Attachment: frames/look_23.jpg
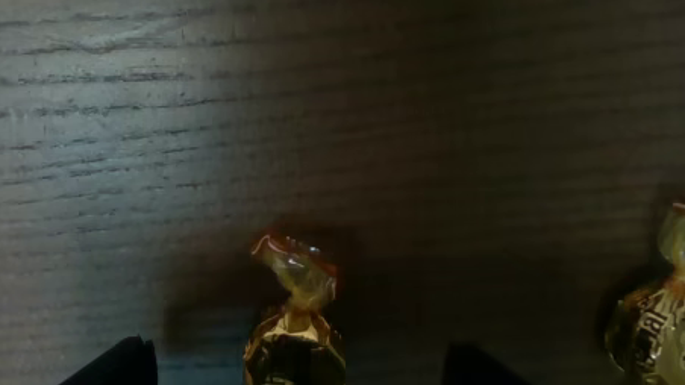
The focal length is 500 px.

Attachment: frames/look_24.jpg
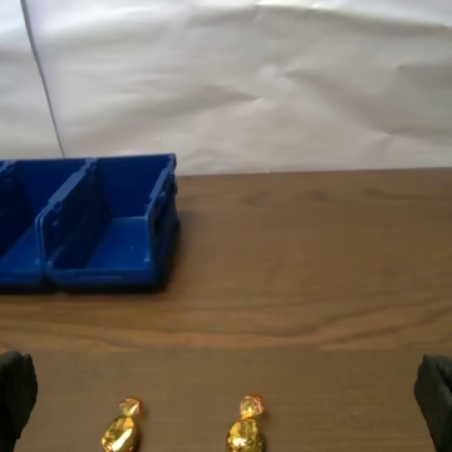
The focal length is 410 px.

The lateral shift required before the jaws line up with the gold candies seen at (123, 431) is 7.0 centimetres to the left.
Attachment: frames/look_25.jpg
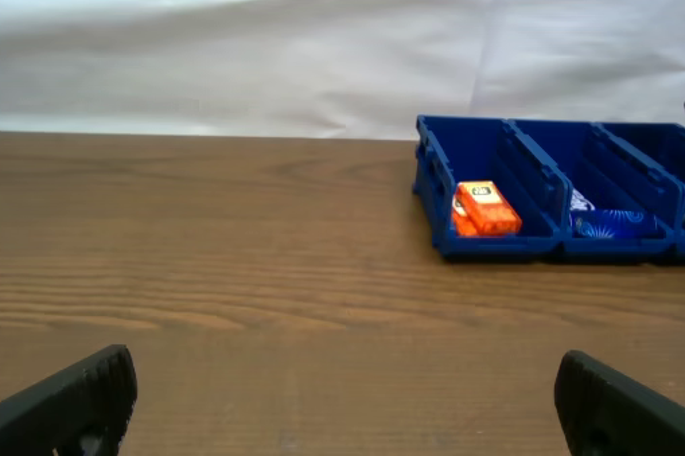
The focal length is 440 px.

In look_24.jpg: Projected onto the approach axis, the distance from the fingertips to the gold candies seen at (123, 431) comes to 9.4 centimetres.
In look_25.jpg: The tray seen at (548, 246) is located 32.7 centimetres from the end effector's fingertips.
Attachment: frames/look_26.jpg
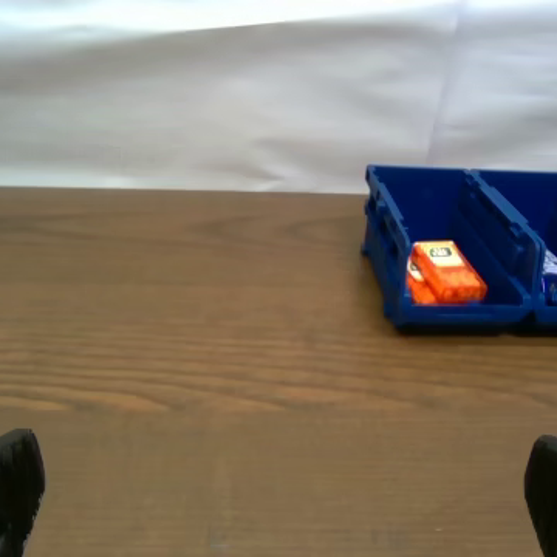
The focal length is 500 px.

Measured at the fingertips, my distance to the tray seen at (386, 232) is 33.3 centimetres.
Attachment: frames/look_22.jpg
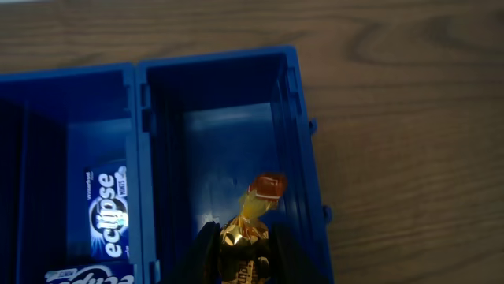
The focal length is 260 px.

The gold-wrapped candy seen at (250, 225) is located 0.9 centimetres from the end effector's fingertips.
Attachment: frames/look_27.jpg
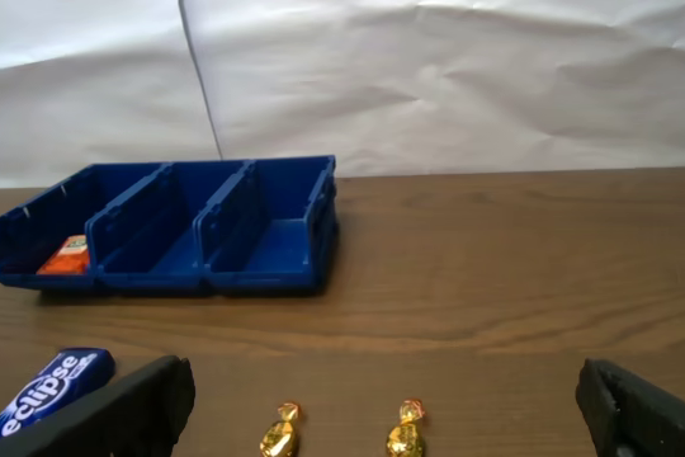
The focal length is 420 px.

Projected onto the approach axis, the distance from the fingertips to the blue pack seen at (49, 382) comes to 12.2 centimetres.
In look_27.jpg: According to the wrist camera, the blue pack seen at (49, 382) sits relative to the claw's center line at 15.0 centimetres down.
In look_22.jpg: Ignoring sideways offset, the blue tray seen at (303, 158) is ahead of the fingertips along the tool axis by 5.2 centimetres.
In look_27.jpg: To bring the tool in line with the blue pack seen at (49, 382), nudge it left.
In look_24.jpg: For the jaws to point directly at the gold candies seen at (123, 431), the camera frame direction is down.
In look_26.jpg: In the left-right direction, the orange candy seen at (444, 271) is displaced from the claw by 11.2 centimetres to the right.
